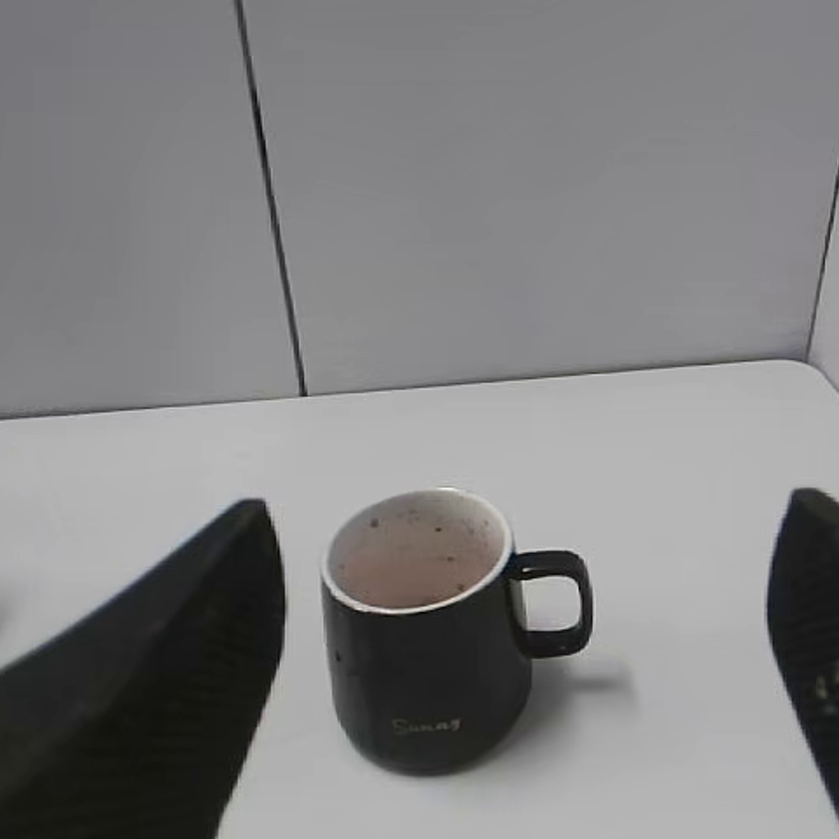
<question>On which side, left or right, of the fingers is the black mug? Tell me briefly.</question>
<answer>Left for the black mug.</answer>
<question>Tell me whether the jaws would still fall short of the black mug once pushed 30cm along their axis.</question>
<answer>No</answer>
